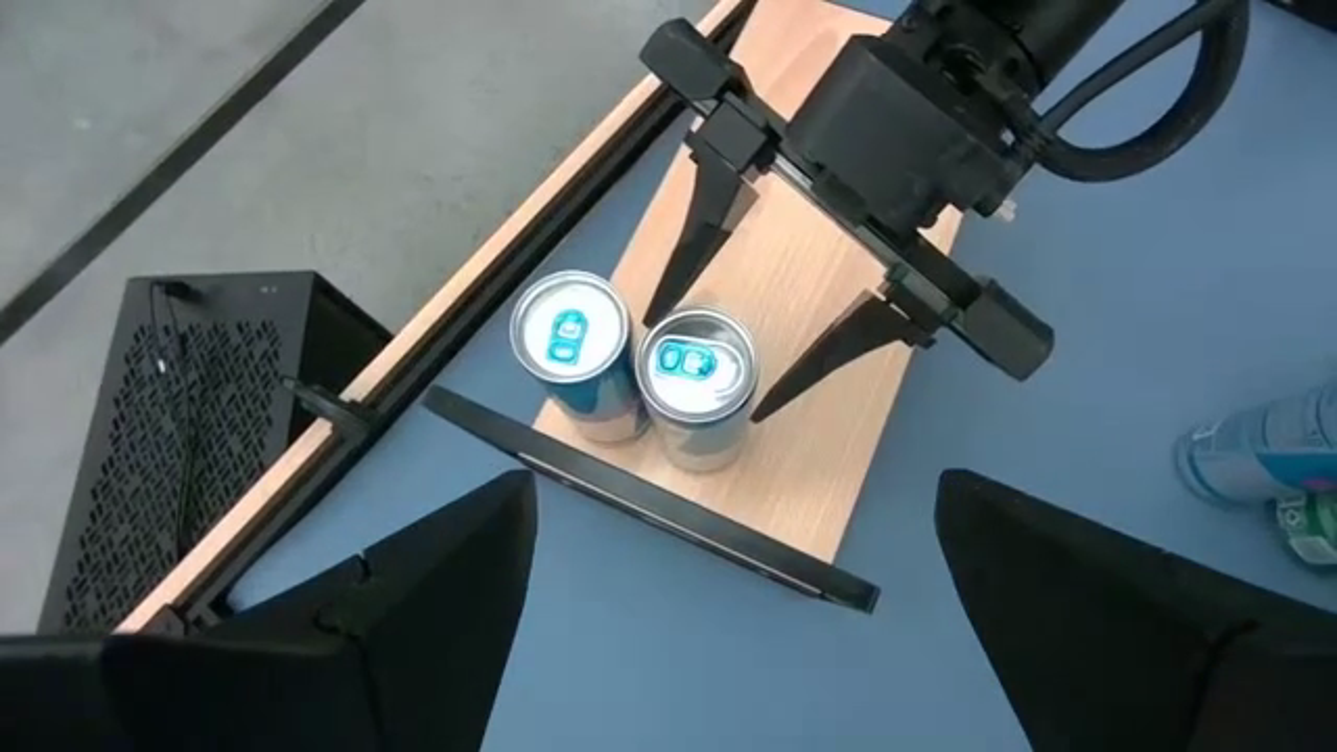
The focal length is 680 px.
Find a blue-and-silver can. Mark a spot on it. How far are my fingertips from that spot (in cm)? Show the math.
Where the fingertips would meet: at (738, 500), depth ≈ 11.0 cm
Blue-and-silver can: at (1256, 456), depth ≈ 37.5 cm
Forward = object depth - fingertip depth = 37.5 - 11.0 = 26.5 cm
Right of the fingertips ≈ 31.6 cm
Down from the fingertips ≈ 2.3 cm
Total distance = sqrt(forward^2 + right^2 + down^2) = sqrt(26.5^2 + 31.6^2 + 2.3^2) = 41.3 cm
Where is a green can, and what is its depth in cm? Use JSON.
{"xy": [1306, 510], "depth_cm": 39.4}
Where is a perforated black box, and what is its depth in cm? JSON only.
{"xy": [197, 414], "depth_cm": 76.2}
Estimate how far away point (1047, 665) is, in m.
0.080
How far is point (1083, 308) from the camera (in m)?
0.470
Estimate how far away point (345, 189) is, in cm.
148.2
